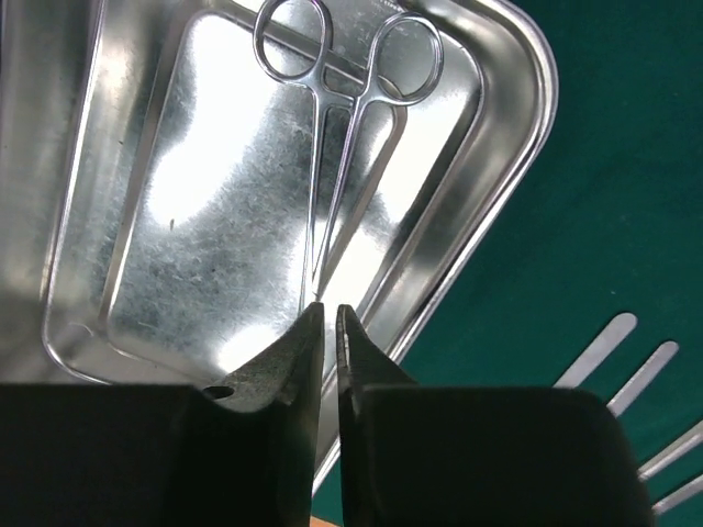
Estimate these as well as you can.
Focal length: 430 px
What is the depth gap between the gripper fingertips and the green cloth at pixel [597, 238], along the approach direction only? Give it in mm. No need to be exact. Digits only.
48
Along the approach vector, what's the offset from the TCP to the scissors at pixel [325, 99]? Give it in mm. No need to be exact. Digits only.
72
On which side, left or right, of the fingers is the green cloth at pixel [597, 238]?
right
